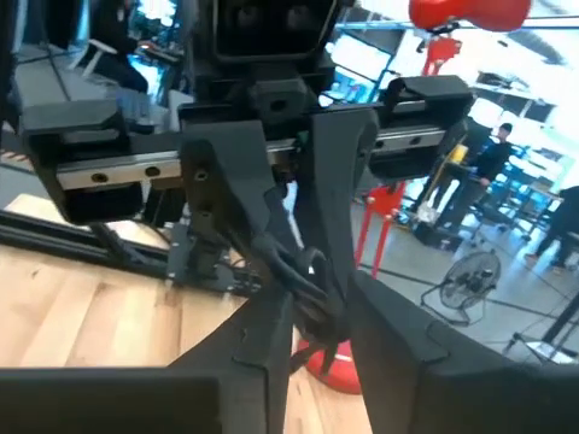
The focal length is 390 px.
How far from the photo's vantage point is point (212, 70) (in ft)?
0.524

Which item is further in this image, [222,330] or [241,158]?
[241,158]

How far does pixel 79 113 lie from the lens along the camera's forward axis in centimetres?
13.7

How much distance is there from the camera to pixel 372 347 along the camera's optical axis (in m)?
0.086

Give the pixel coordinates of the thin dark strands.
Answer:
(308,271)

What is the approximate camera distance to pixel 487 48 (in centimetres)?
470.9

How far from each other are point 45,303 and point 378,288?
593 mm

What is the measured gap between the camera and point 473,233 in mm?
5068

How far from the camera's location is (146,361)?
525 millimetres

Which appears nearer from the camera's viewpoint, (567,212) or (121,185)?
(121,185)

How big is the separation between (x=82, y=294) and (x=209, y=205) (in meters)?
0.523

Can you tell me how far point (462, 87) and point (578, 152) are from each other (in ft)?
18.558

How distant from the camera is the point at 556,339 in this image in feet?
9.920

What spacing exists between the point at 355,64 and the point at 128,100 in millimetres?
4071

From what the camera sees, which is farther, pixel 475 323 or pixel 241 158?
pixel 475 323

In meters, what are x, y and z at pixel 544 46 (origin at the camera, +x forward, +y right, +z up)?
(4.544, 2.976, 1.992)

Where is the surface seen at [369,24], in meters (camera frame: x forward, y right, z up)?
(4.828, 0.991, 2.380)

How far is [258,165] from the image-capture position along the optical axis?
0.144 m
